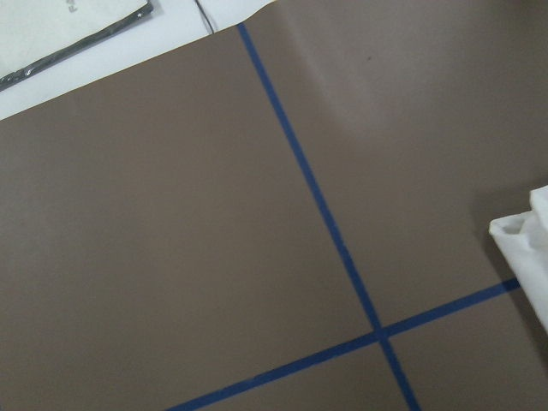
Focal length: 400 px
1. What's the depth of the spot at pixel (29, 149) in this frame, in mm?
470 mm
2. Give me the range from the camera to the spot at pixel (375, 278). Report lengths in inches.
15.6 in
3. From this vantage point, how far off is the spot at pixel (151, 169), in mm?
447 mm
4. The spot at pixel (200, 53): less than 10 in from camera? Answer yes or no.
No
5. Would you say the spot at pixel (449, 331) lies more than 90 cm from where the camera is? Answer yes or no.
No
